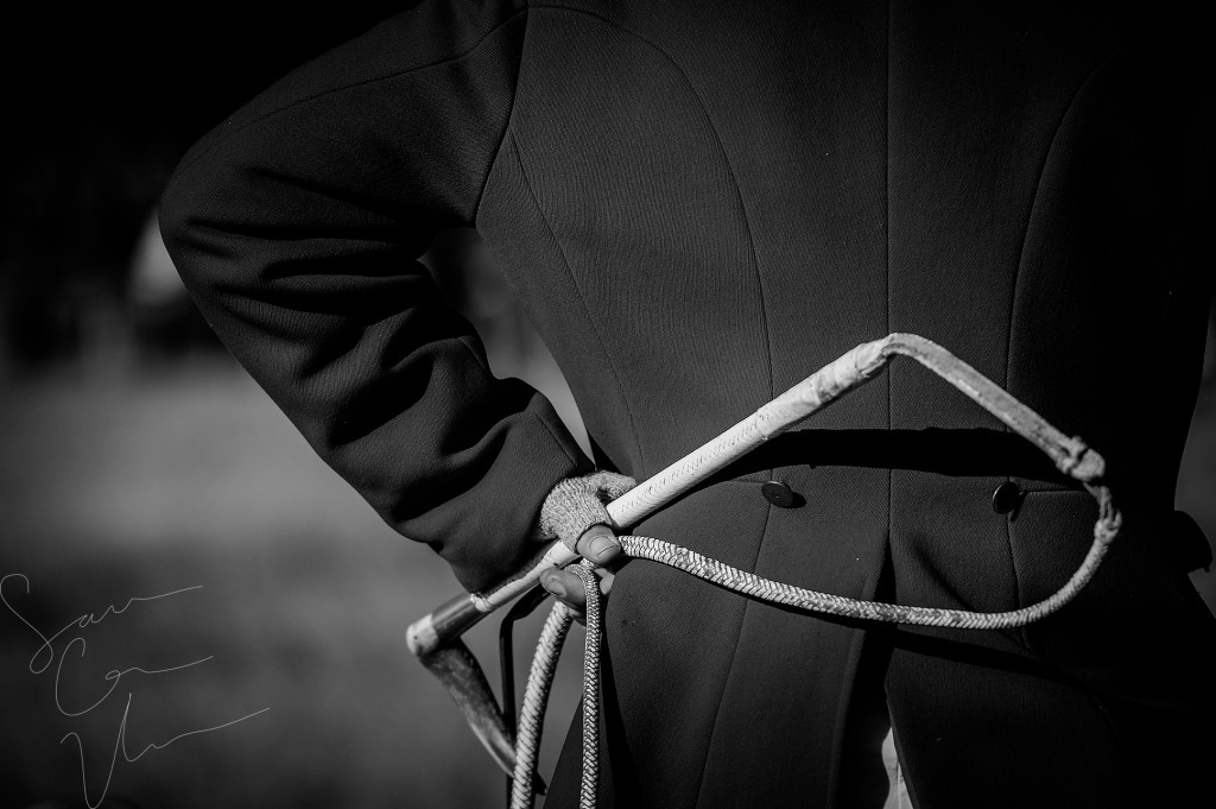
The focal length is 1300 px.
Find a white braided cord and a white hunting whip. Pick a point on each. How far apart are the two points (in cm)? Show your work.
White braided cord: at (773, 596), depth ≈ 72.7 cm
White hunting whip: at (684, 479), depth ≈ 75.9 cm
Difference across the image ≈ 8.0 cm
Depth difference = 75.9 − 72.7 = 3.2 cm
Total distance = √(difference across the image² + depth difference²) = √(8.0² + 3.2²) = 8.6 cm
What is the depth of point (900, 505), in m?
0.737
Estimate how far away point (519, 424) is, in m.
0.853
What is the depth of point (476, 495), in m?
0.832
